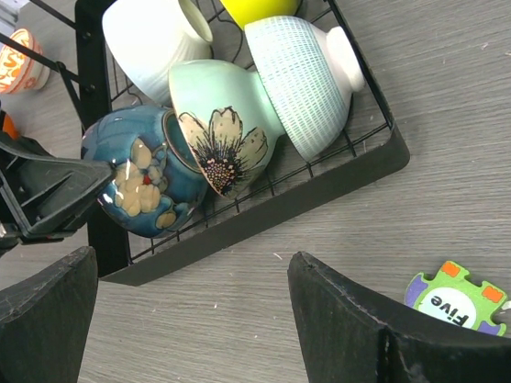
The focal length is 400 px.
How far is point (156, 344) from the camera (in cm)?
40.1
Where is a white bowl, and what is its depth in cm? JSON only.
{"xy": [308, 68], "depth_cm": 25.1}
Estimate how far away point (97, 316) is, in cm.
46.5
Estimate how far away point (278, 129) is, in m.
0.298
